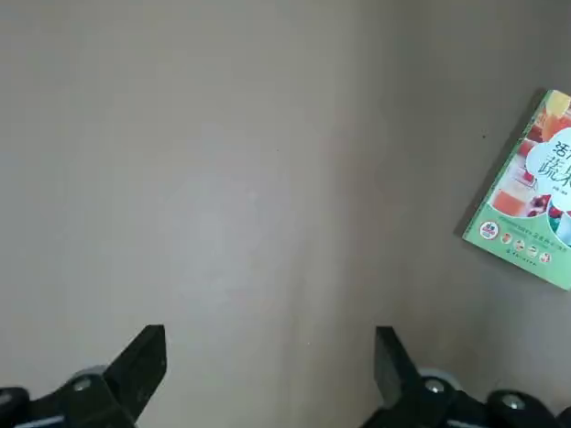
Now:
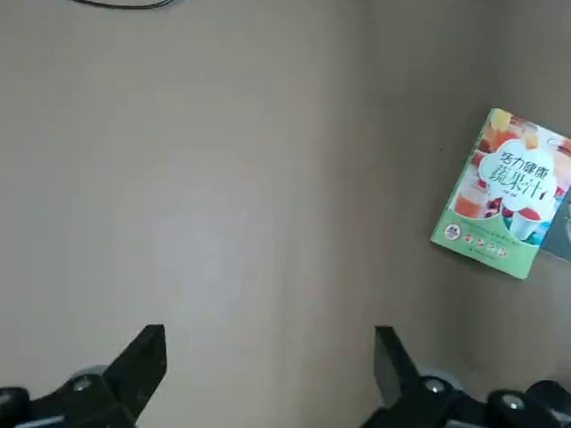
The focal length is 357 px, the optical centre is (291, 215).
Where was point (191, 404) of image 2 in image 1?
[185, 396]
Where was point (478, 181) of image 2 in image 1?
[524, 174]
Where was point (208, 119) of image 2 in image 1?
[221, 85]
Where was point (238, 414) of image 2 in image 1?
[235, 411]
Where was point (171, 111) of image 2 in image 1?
[181, 74]
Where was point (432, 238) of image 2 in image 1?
[464, 236]
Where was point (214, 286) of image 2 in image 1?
[217, 271]
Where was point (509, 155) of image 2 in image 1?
[564, 146]
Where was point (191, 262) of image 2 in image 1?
[193, 243]
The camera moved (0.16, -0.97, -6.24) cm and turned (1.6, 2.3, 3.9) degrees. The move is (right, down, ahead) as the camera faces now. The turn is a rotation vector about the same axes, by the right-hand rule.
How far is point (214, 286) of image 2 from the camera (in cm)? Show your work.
Same point in image 1: (217, 271)
Lens distortion: small
With the camera's turn undone = (217, 271) rotated by (-1.6, -2.3, -3.9) degrees = (206, 287)
Shift in x = 206 - 214 = -8 px, too small to triangulate
Estimated depth ≈ 61.0 cm
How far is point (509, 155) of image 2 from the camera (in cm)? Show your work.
Same point in image 1: (564, 146)
Lens distortion: small
With the camera's turn undone = (564, 146) rotated by (-1.6, -2.3, -3.9) degrees = (536, 141)
Shift in x = 536 - 509 = 27 px
Pixels from centre = 536 - 291 = 245 px
Depth = (focal length * move right - pixels from centre * move ahead) / shift = (357 * 0.16 - 245 * (-6.24)) / 27 = (57.12 - (-1528.8)) / 27 = 1585.92 / 27 = 58.7 cm
